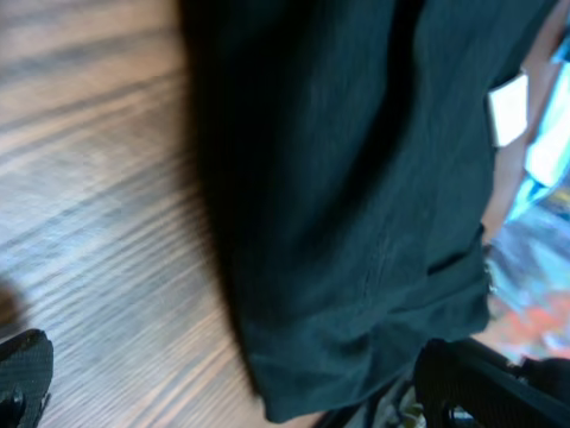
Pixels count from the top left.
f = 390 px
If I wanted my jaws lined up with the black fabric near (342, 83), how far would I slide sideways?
Approximately 2.5cm to the right.

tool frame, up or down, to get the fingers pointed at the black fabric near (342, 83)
Go up.

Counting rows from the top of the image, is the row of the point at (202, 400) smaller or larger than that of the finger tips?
The row number is larger for the point at (202, 400).

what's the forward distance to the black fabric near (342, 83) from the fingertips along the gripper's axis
Close to 2.2cm.

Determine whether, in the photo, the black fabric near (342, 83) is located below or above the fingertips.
In the photo, the black fabric near (342, 83) is above the fingertips.

